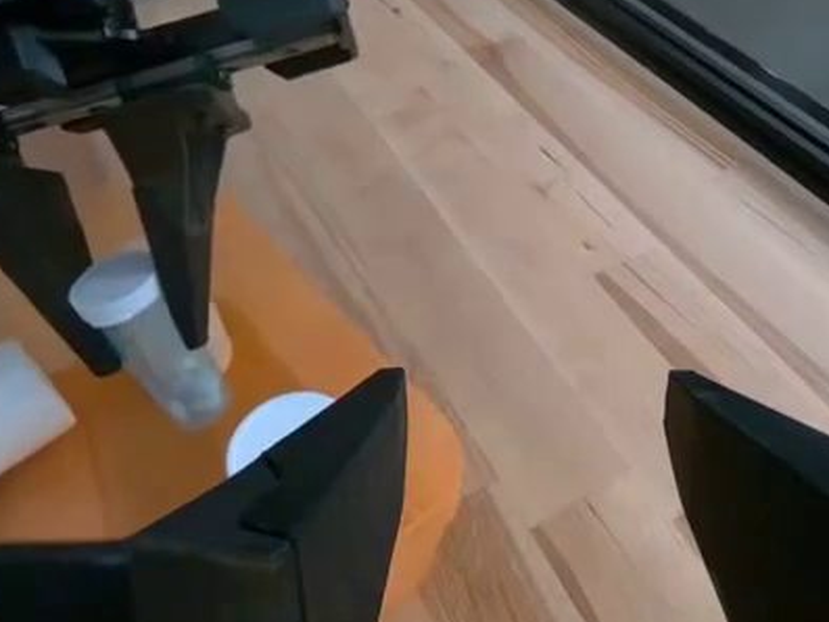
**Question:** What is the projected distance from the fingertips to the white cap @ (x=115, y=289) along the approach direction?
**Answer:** Roughly 0.089 m

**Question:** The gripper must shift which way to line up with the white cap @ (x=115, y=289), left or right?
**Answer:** Left

